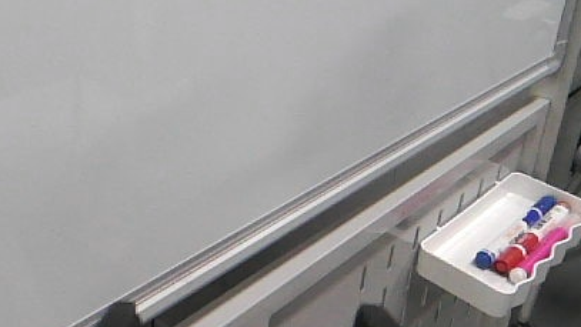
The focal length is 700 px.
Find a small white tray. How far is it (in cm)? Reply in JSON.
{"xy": [446, 253], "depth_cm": 63.0}
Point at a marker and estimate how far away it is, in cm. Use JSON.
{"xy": [484, 259], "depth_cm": 62.0}
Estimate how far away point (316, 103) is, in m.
0.404
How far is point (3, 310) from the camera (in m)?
0.280
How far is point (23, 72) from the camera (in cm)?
25.0
